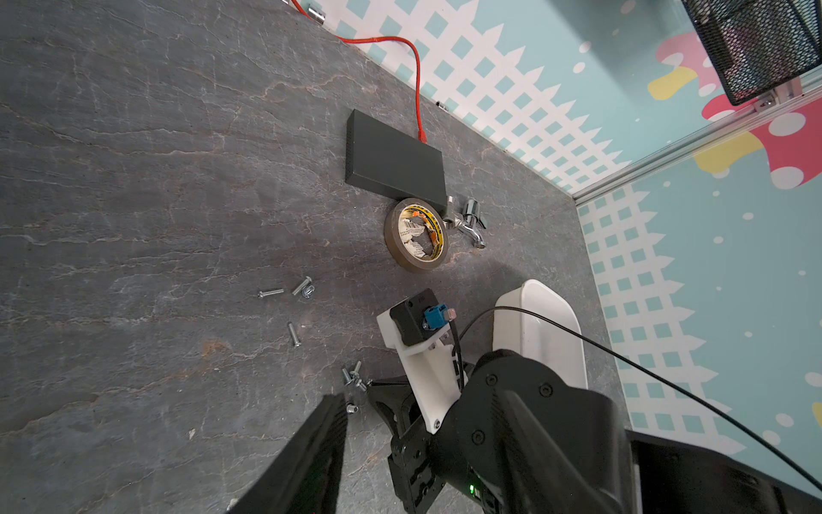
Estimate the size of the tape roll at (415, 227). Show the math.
Real size ≈ 9.6 cm
Edges: (394, 208), (439, 264)
Size in the image = √((439 − 394)² + (264 − 208)²) = 72 px
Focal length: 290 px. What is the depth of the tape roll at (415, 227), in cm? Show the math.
Depth = focal length × real size / size in the image = 290 × 9.6 / 72 = 38.7 cm
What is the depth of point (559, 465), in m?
0.063
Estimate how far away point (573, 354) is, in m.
0.485
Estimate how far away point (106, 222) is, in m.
0.225
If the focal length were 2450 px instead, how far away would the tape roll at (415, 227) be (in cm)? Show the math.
Depth = focal length × real size / size in the image = 2450 × 9.6 / 72 = 326.7 cm
